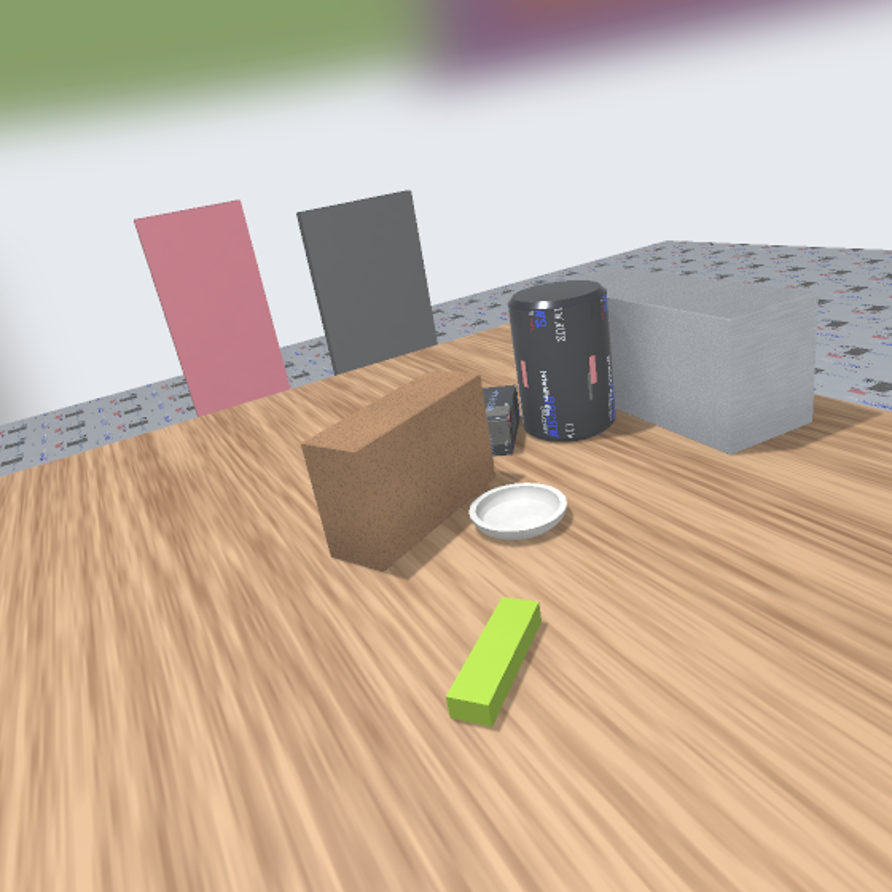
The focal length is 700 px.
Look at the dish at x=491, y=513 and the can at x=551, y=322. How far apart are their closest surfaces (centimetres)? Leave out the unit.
8.3
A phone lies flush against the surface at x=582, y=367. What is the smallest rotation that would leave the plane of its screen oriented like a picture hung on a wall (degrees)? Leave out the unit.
0
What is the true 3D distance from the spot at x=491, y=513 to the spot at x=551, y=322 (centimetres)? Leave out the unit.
14.7
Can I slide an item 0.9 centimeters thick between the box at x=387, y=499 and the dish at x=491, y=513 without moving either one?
yes
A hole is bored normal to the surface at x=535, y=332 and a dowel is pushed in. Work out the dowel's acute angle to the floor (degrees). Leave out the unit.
0
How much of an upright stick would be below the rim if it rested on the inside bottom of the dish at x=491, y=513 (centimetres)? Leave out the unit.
0.8
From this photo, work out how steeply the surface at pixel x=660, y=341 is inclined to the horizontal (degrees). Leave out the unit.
90
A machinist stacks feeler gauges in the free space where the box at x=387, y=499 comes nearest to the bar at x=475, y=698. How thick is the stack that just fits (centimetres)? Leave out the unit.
8.8
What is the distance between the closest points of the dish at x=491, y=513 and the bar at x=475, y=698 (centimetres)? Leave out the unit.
6.6
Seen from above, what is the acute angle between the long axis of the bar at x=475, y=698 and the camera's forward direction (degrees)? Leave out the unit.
28
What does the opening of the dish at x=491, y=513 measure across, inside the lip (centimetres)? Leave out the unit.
5.3
